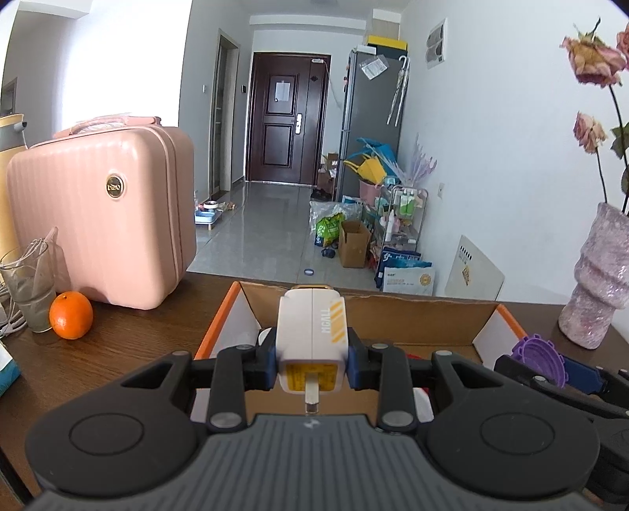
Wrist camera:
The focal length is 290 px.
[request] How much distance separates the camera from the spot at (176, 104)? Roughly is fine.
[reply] about 208 cm
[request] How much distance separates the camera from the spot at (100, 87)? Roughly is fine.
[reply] about 193 cm
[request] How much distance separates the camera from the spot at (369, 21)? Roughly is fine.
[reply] about 277 cm
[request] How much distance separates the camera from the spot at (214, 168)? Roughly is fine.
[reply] about 332 cm
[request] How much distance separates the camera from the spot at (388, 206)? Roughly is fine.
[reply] about 196 cm
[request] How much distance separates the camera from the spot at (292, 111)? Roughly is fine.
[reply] about 410 cm
